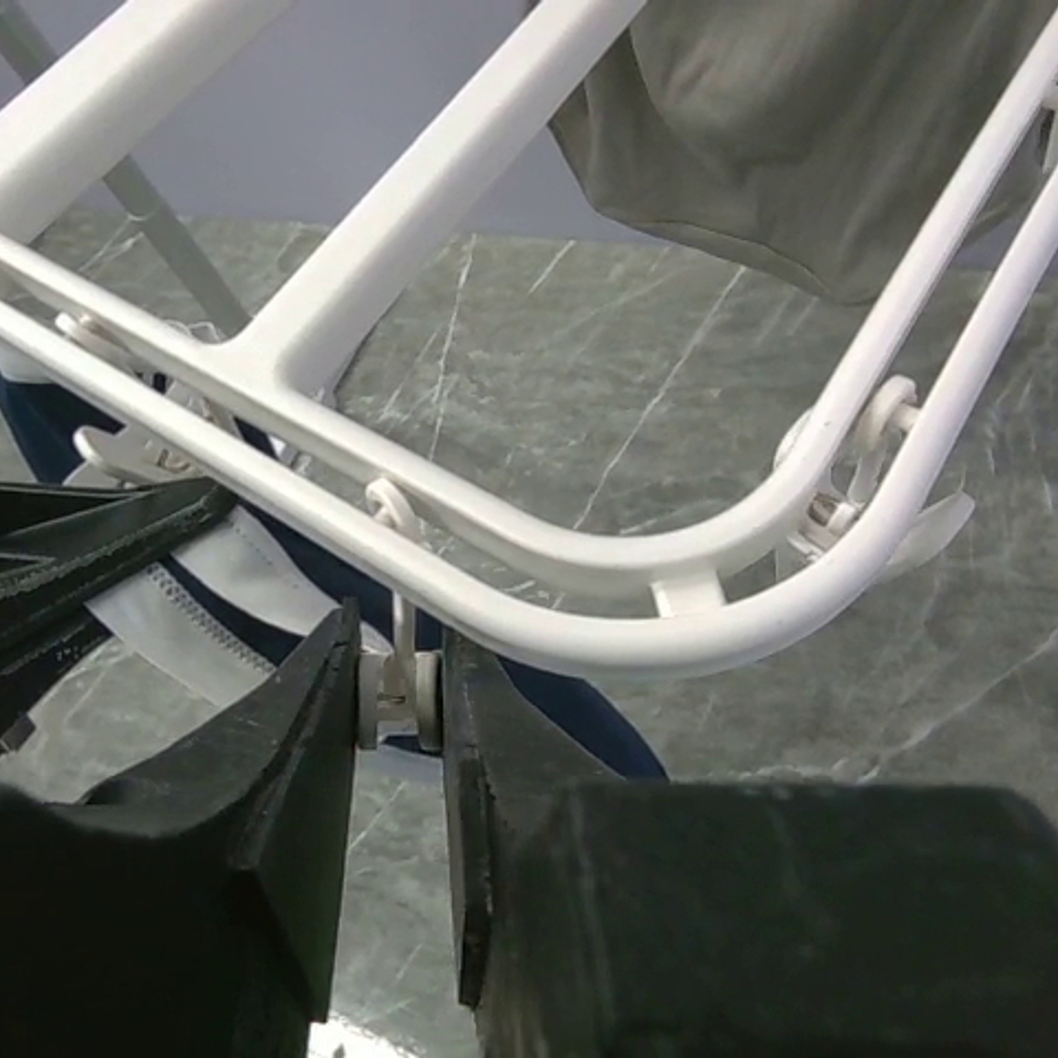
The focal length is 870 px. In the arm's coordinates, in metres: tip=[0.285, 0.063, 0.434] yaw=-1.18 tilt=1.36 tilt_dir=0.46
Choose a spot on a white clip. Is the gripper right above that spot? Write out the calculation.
White clip: pixel (891, 413)
Spot straight below the gripper: (400, 632)
Gap right in the picture ≈ 0.083 m
Gap up in the picture ≈ 0.026 m
Picture right, in the arm's axes = (cos(yaw), sin(yaw)) = (cos(-1.18), sin(-1.18)) = (0.381, -0.925)
Picture up, in the arm's axes = (-sin(yaw), cos(yaw)) = (0.925, 0.381)
Move = gap right × picture right + gap up × picture up = 0.083 × (0.381, -0.925) + 0.026 × (0.925, 0.381) = (0.056, -0.067) m
New position = tip + move = (0.285, 0.063) + (0.056, -0.067) = (0.341, -0.004) m
Distance to move = √(0.056² + (-0.067)²) = 0.087 m
Lined up (within 0.02 m)? 0.087 ≥ 0.02, so no
